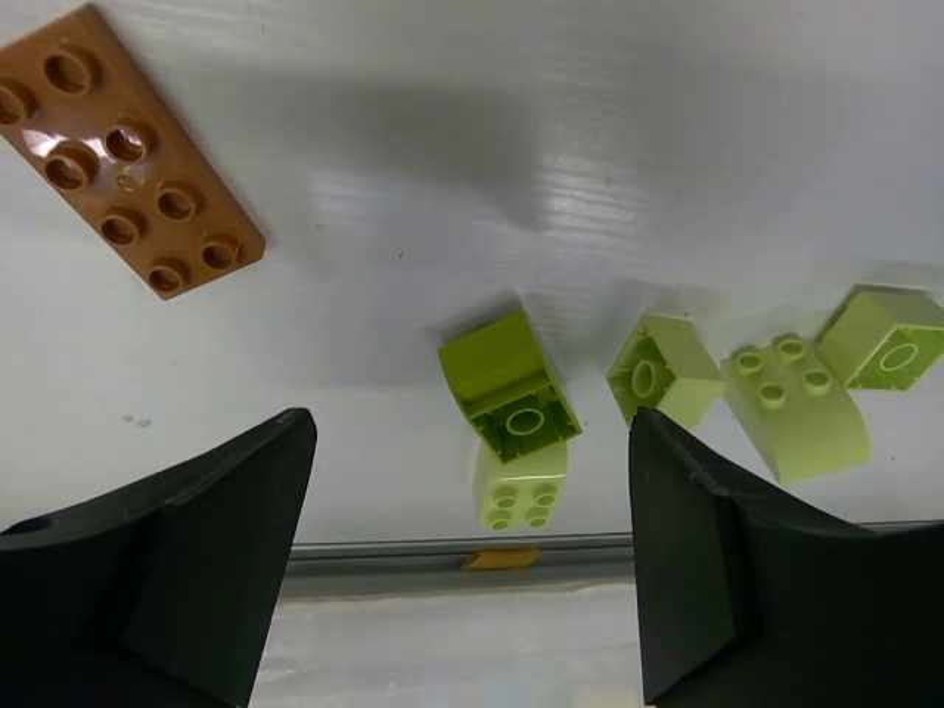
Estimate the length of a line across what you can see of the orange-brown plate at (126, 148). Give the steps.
Actual span ≈ 3.2 cm
Opposite edges: (66, 201), (176, 120)
Span in pixels = √((176 − 66)² + (201 − 120)²) = 137 px
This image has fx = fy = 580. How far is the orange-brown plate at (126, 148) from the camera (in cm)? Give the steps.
Depth = focal length × actual span / span in pixels = 580 × 3.2 / 137 = 13.5 cm
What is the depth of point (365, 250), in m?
0.166
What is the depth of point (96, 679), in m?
0.076
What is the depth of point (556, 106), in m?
0.147
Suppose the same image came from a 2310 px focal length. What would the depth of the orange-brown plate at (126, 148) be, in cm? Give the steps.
Depth = focal length × actual span / span in pixels = 2310 × 3.2 / 137 = 54.0 cm
